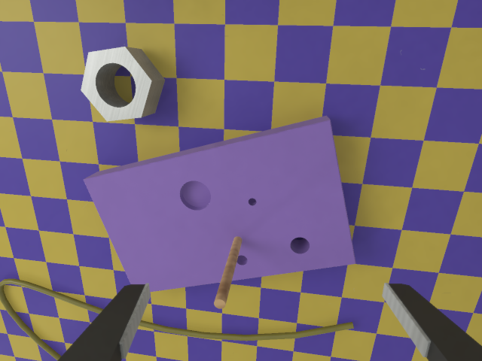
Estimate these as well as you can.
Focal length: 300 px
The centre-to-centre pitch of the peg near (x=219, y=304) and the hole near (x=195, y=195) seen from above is 41 mm.
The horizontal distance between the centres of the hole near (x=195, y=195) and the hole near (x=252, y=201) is 37 mm.
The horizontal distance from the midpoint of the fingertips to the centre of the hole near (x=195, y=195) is 51 mm.
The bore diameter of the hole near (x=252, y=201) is 5 mm.
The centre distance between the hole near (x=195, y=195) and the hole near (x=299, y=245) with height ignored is 74 mm.
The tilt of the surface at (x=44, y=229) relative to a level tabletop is 0 degrees.
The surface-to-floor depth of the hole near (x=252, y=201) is 5 mm.
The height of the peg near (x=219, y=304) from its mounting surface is 59 mm.
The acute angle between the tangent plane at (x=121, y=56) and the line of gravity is 90 degrees.
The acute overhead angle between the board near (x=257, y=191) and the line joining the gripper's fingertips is 16 degrees.
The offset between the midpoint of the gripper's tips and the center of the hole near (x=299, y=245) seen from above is 42 mm.
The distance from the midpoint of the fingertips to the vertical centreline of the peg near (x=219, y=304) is 44 mm.
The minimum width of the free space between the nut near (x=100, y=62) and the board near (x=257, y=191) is 28 mm.
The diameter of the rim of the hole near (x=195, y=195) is 20 mm.
